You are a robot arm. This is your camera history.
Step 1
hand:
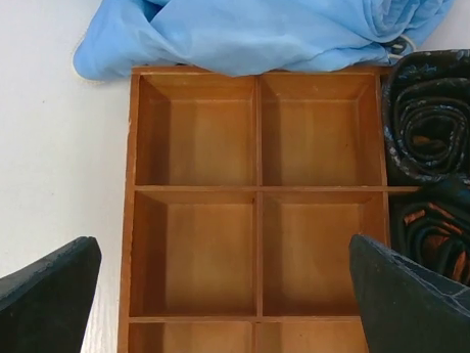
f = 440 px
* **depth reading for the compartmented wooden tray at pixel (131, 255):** 28 centimeters
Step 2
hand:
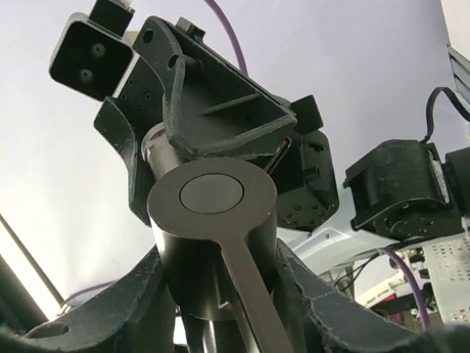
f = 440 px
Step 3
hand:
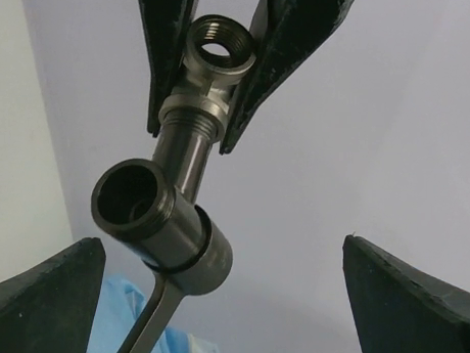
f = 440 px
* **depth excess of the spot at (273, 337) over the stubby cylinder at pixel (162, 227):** 66 centimeters
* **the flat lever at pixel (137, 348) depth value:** 16 centimeters
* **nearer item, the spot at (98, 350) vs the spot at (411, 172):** the spot at (98, 350)
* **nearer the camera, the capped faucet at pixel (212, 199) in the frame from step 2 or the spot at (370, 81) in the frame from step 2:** the capped faucet at pixel (212, 199) in the frame from step 2
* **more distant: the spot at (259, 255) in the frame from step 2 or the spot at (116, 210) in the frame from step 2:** the spot at (116, 210) in the frame from step 2
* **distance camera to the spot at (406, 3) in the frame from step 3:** 76 centimeters
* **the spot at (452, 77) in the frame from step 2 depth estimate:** 67 centimeters
